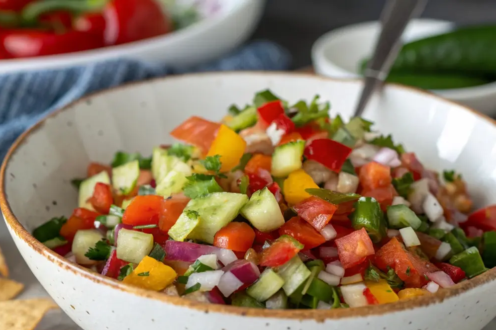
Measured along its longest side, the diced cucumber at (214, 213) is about 2.7 centimetres.
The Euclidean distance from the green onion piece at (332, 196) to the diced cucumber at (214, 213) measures 4.1 centimetres.
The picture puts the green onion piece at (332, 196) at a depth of 31.8 centimetres.
